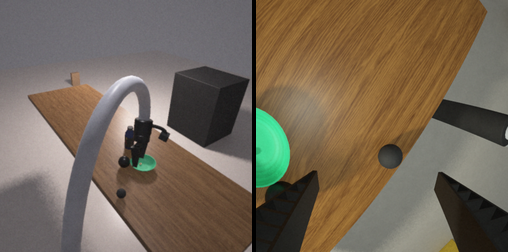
lens-to-ball at (390,156) distance = 25.4 centimetres.
the surface at (420,210) camera distance = 144.8 centimetres.
the surface at (313,104) observed depth = 23.0 centimetres.
depth at the surface at (354,114) = 25.6 centimetres.
the surface at (376,244) depth value = 138.8 centimetres.
the surface at (265,25) depth estimate = 17.4 centimetres.
